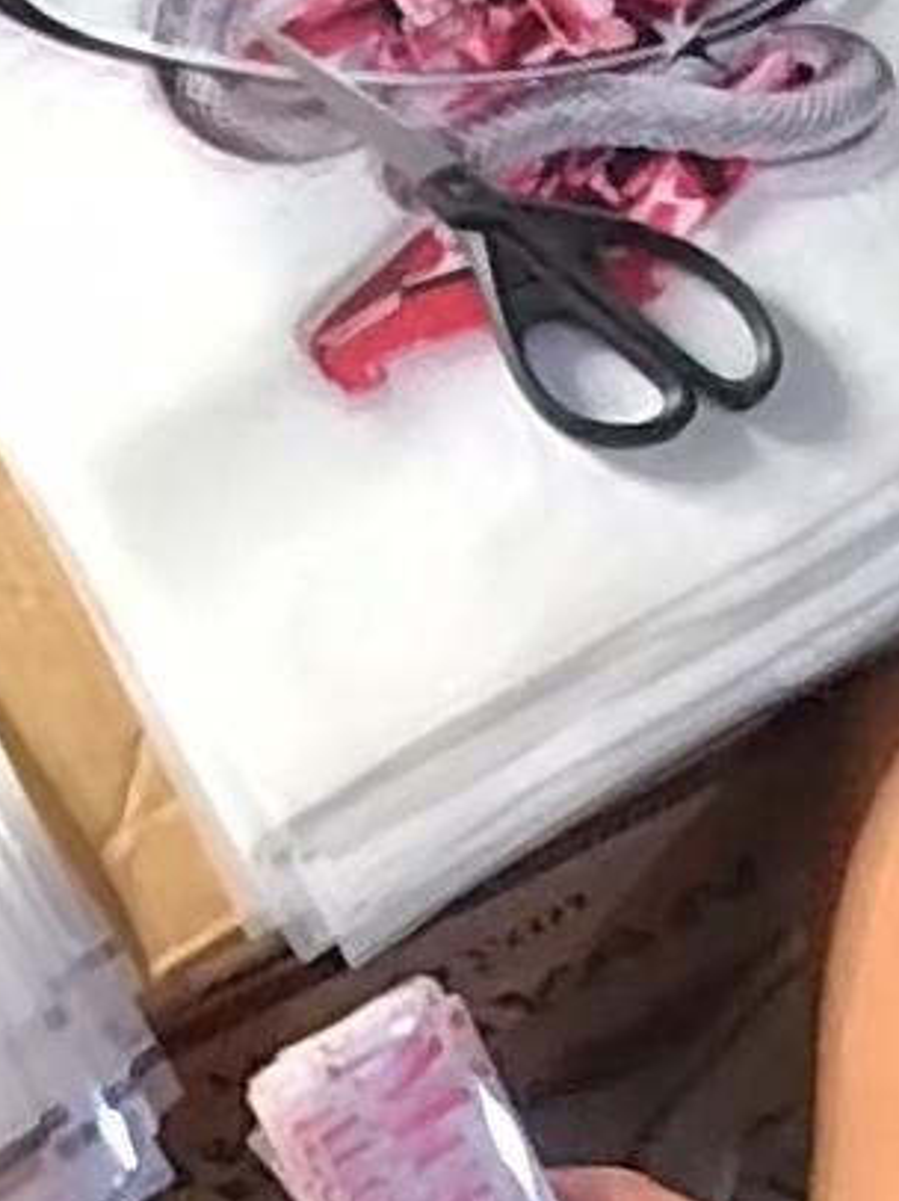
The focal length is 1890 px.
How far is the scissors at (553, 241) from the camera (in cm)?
55.9
